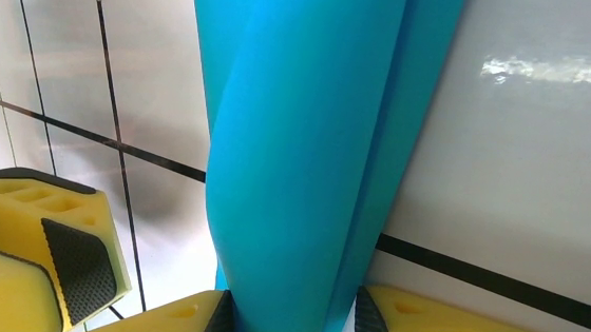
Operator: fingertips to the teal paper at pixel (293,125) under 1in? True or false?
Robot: false
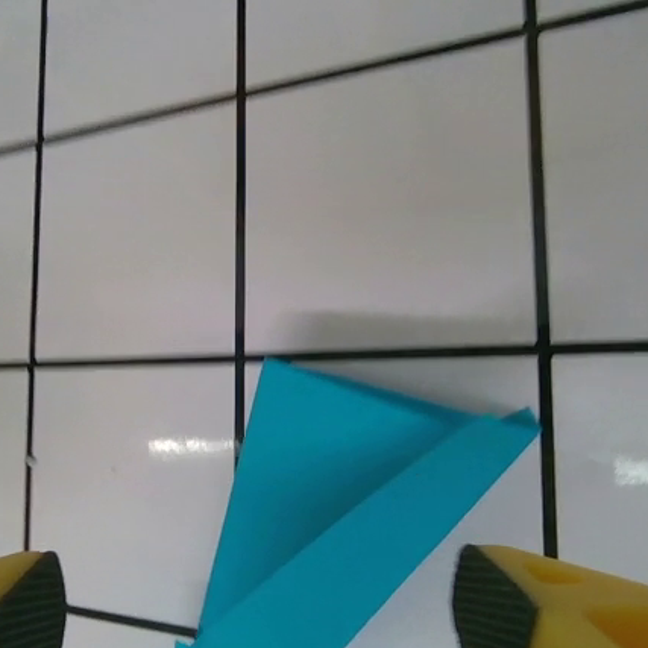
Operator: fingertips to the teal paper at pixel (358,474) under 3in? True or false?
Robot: false
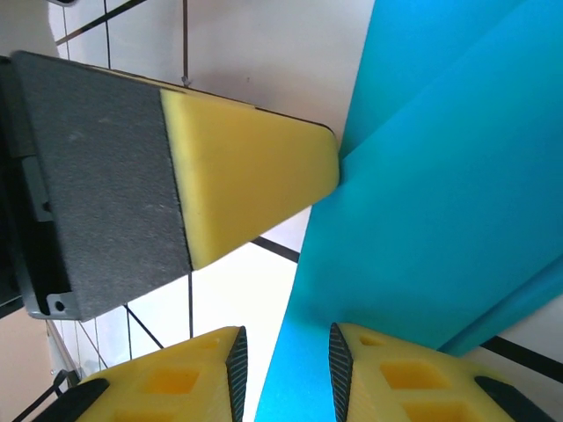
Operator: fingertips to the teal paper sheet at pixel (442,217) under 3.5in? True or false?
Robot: true
